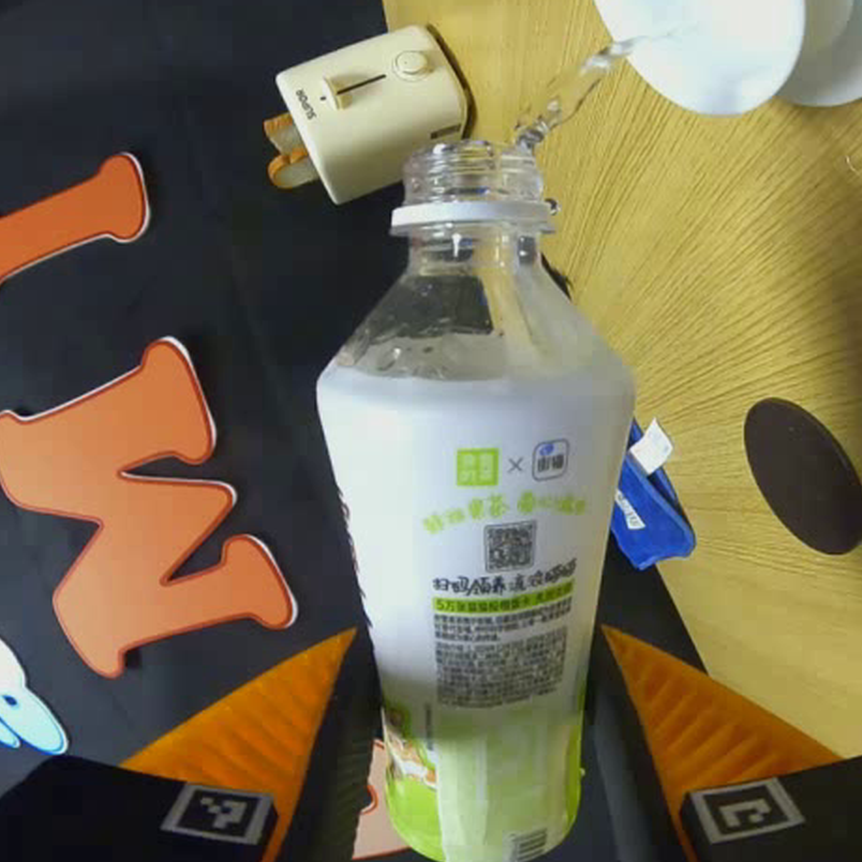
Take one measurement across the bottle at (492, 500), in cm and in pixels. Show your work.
True size ≈ 4.6 cm
Edges: (348, 526), (614, 480)
Apparent size = sqrt((614 - 348)^2 + (526 - 480)^2) = 270 px
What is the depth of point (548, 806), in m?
0.114
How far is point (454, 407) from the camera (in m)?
0.085
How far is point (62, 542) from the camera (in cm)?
53.4
